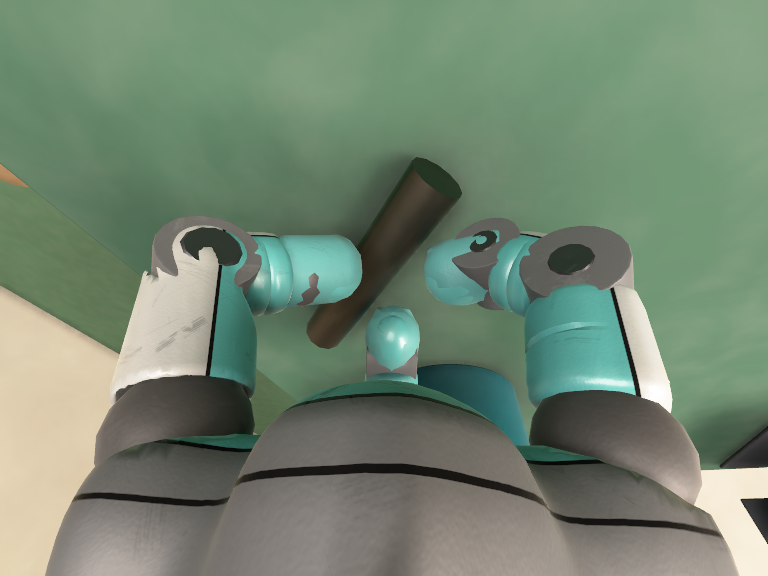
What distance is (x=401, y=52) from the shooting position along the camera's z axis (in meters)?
0.088

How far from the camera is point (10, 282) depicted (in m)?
1.306

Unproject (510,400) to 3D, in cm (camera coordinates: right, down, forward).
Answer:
(7.9, 7.0, 19.9)

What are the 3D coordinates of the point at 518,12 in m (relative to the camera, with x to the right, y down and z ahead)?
(0.034, -0.070, 0.081)

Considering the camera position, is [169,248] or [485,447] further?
[169,248]

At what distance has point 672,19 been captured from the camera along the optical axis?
81 mm

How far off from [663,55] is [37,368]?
2.074 m

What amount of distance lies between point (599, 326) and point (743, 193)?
0.360ft

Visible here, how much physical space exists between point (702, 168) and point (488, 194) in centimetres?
7.0

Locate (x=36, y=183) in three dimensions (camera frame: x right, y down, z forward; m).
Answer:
(-0.134, -0.040, 0.122)

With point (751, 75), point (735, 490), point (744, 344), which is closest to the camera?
point (751, 75)

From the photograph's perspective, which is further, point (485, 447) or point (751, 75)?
point (751, 75)

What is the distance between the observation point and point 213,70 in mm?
93

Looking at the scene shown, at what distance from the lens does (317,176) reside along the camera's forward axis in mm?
116

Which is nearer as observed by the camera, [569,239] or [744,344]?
[569,239]

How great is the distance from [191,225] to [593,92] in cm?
11.7

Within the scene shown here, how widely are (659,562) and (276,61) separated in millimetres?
128

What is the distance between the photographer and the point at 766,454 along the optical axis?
0.284 meters

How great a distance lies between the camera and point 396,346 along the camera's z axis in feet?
0.405

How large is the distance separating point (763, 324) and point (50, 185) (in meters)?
0.332

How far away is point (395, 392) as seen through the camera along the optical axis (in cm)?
3.4

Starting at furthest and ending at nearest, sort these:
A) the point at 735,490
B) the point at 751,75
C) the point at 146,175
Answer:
1. the point at 735,490
2. the point at 146,175
3. the point at 751,75

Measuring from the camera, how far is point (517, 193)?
117 mm
